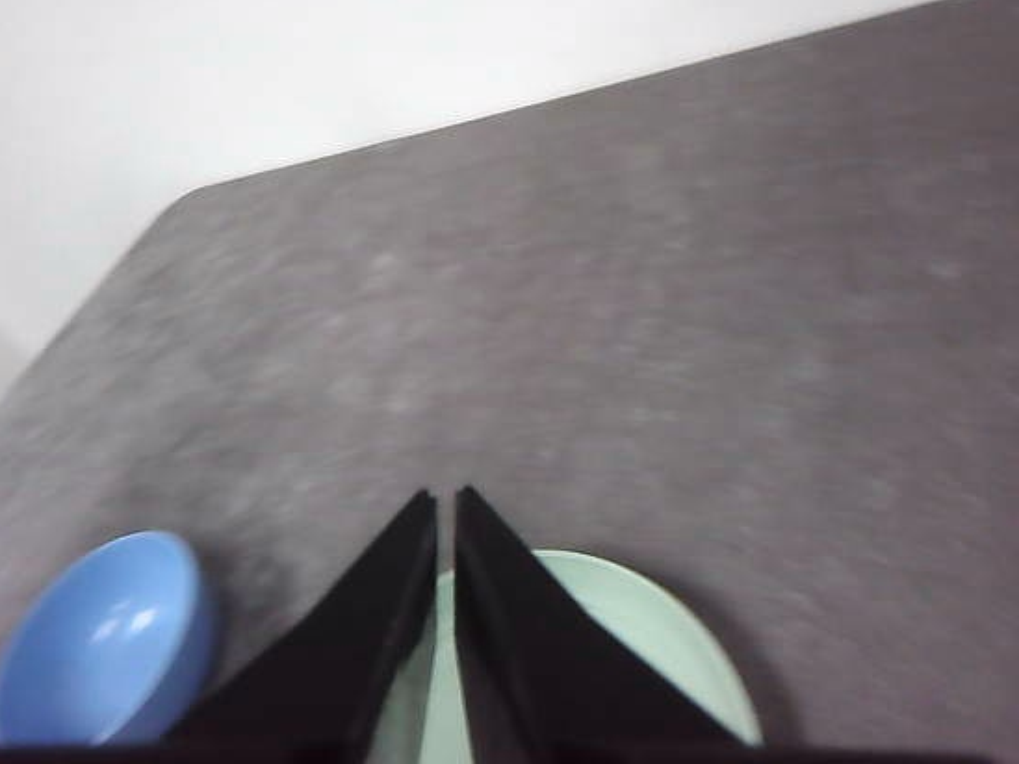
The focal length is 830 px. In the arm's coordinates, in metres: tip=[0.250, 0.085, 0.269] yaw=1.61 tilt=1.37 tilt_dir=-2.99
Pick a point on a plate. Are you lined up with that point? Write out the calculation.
Plate: pixel (659, 633)
Going straight down, the gripper lands: below the image
Error right in the image ≈ -0.022 m
Error up in the image ≈ 0.127 m
Image right, in the arm's axes = (cos(yaw), sin(yaw)) = (cos(1.61), sin(1.61)) = (-0.039, 0.999)
Image up, in the arm's axes = (-sin(yaw), cos(yaw)) = (-0.999, -0.039)
Move = error right × image right + error up × image up = -0.022 × (-0.039, 0.999) + 0.127 × (-0.999, -0.039) = (-0.126, -0.027) m
Goal = tip + move = (0.250, 0.085) + (-0.126, -0.027) = (0.124, 0.058) m
Length of the move = √((-0.126)² + (-0.027)²) = 0.129 m
Lined up (within 0.02 m)? 0.129 ≥ 0.02, so no
